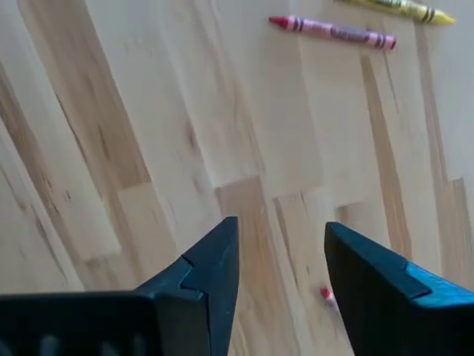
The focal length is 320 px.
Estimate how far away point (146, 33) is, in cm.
22.5
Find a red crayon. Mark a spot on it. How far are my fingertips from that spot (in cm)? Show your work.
Where the fingertips would meet: pixel (290, 233), depth ≈ 10.9 cm
Red crayon: pixel (294, 24), depth ≈ 22.9 cm
Forward = object depth - fingertip depth = 22.9 - 10.9 = 12.0 cm
Right of the fingertips ≈ 1.5 cm
Down from the fingertips ≈ -12.9 cm
Total distance = √(forward² + right² + down²) = √(12.0² + 1.5² + (-12.9)²) = 17.7 cm
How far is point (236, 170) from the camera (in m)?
0.256
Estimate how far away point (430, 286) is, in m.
0.065
